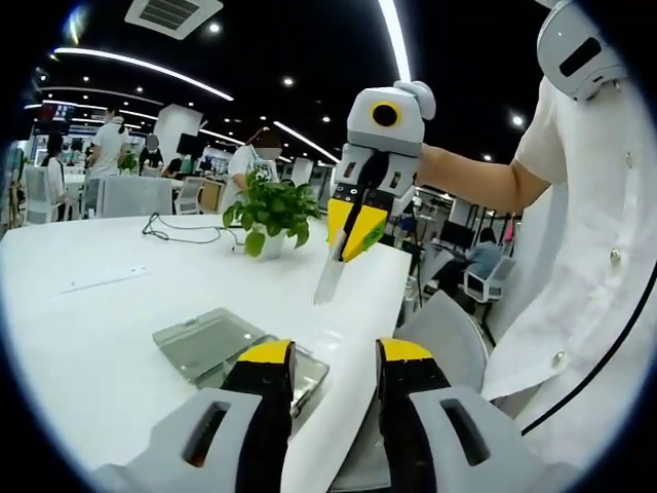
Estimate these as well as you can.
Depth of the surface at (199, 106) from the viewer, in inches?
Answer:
145.5 inches
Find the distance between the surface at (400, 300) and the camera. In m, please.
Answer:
0.731 metres
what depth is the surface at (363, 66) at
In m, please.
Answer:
2.222 metres
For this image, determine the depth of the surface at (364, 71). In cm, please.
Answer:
234.0 centimetres
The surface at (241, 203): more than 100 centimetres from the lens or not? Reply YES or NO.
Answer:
NO
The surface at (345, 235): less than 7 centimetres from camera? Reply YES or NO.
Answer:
NO
